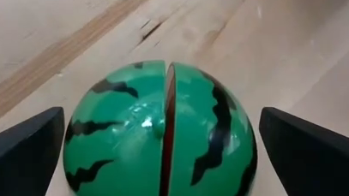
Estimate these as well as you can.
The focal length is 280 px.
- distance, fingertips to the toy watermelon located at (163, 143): 0.035 metres
